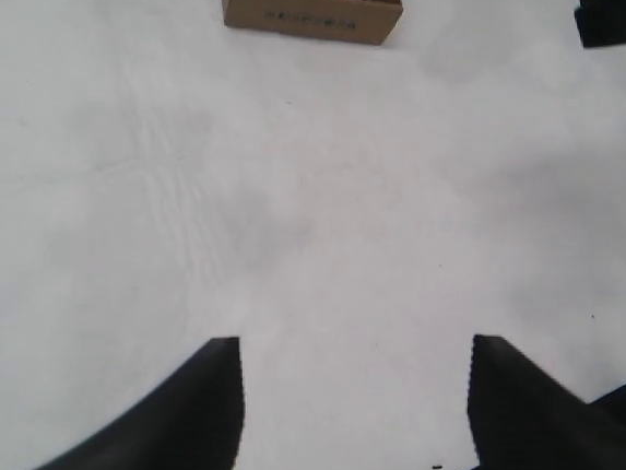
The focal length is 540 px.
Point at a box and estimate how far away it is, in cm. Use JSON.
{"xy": [314, 13], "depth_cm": 45.1}
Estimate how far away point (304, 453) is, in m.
0.385
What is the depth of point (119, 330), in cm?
36.6
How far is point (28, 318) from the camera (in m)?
0.350
